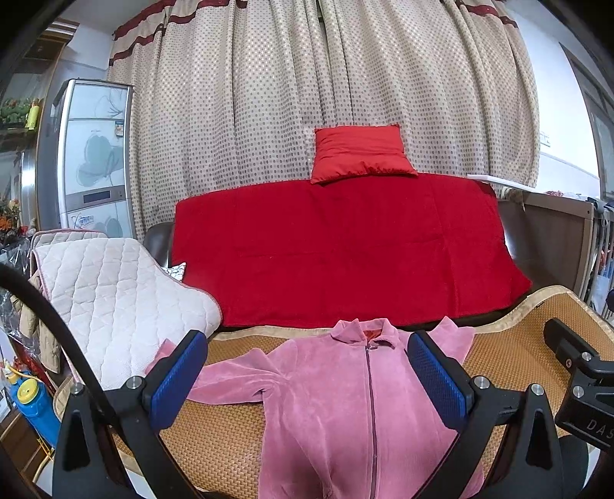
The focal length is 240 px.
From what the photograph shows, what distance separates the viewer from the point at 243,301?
70.7 centimetres

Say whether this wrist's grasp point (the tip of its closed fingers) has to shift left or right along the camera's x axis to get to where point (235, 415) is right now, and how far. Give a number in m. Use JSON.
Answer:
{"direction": "left", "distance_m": 0.131}

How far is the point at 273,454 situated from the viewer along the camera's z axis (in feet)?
0.910

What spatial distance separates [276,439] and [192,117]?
125.7 centimetres

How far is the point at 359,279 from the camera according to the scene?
68.6 centimetres

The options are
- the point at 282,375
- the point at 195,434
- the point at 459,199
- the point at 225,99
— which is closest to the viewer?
the point at 195,434

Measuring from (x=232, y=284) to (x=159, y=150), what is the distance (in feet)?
2.816

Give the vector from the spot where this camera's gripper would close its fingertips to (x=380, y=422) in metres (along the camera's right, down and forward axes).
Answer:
(0.127, 0.237, 0.185)

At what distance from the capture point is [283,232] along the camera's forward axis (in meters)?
0.764

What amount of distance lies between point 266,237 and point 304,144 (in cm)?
45.4

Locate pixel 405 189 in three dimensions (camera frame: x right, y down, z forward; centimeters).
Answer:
(33.5, -24.5, 71.5)

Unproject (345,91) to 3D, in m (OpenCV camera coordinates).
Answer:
(0.179, -0.783, 0.865)

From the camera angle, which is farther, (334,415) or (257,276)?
(257,276)

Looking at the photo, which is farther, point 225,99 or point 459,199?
point 225,99

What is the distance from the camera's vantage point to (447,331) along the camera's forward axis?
0.517m

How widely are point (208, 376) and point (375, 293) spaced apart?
499 millimetres

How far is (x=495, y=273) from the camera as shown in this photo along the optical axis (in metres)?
0.603

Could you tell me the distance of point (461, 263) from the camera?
2.064 ft

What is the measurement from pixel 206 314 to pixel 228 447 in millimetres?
418

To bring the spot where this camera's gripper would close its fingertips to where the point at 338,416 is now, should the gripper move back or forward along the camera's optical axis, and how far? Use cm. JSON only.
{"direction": "forward", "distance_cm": 21.3}

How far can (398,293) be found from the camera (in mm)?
648

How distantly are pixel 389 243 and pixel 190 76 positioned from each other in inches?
47.55

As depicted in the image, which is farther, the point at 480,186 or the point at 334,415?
the point at 480,186

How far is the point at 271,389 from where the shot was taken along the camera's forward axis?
1.303 ft

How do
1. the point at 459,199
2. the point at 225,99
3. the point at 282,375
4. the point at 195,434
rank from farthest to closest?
the point at 225,99 > the point at 459,199 > the point at 282,375 > the point at 195,434

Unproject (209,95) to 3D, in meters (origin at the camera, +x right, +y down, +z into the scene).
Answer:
(-0.467, -0.802, 0.853)

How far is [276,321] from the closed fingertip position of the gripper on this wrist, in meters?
0.569
